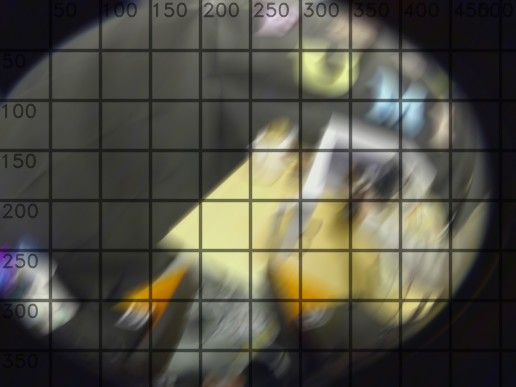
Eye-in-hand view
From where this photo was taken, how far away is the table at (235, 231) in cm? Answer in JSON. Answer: {"estimate_cm": 50.9}
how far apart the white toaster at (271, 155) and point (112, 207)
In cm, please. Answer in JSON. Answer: {"estimate_cm": 73.1}
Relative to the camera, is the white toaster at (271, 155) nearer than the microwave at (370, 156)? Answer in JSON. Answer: {"estimate": false}
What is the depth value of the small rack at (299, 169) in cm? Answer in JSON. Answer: {"estimate_cm": 68.3}
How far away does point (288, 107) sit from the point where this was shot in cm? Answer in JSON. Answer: {"estimate_cm": 85.4}
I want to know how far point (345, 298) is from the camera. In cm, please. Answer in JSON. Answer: {"estimate_cm": 34.2}
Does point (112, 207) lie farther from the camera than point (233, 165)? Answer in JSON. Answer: {"estimate": false}
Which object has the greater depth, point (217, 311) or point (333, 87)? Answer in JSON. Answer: {"estimate": "point (217, 311)"}
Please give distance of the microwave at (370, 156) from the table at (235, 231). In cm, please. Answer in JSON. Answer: {"estimate_cm": 52.8}
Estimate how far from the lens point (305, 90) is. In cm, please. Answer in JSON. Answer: {"estimate_cm": 76.0}
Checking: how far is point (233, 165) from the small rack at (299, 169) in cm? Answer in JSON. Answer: {"estimate_cm": 63.5}
